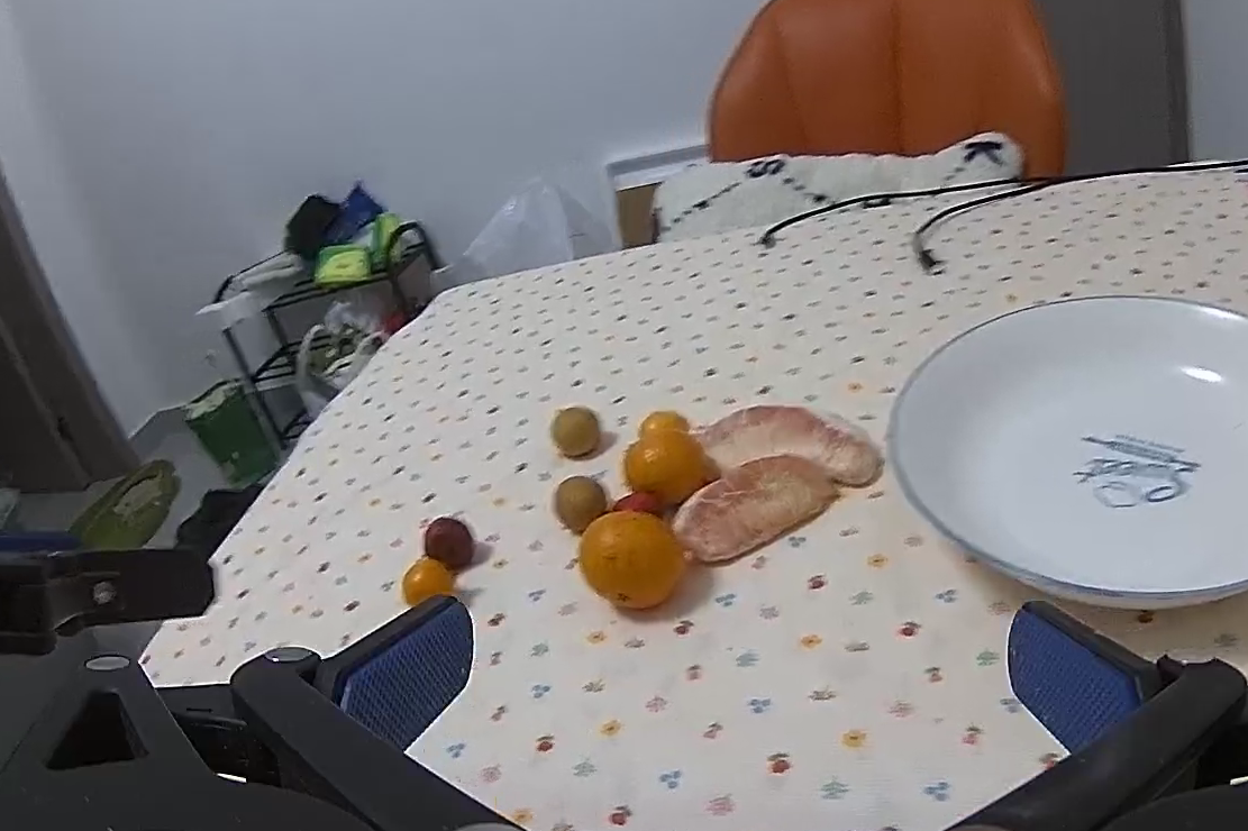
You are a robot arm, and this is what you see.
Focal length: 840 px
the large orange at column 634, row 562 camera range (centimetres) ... 32.5
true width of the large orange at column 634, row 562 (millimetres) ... 42
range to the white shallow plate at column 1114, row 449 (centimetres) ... 34.8
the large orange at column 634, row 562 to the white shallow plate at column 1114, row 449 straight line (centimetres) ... 21.4
